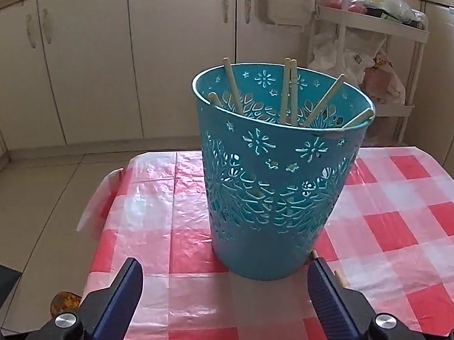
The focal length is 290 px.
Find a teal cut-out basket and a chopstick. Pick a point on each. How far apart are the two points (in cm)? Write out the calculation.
Teal cut-out basket: at (273, 180), depth ≈ 16.9 cm
Chopstick: at (325, 99), depth ≈ 21.7 cm
Difference in the image plane ≈ 8.6 cm
Depth difference = 21.7 - 16.9 = 4.8 cm
Straight-line distance = sqrt(difference in the image plane^2 + depth difference^2) = sqrt(8.6^2 + 4.8^2) = 9.8 cm
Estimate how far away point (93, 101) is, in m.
1.032
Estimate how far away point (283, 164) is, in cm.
16.0
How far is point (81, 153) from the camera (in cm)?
117.5
